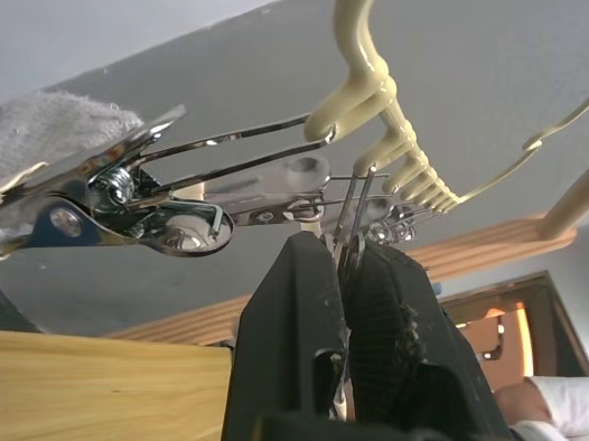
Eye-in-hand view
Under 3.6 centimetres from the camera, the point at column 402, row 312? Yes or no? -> no
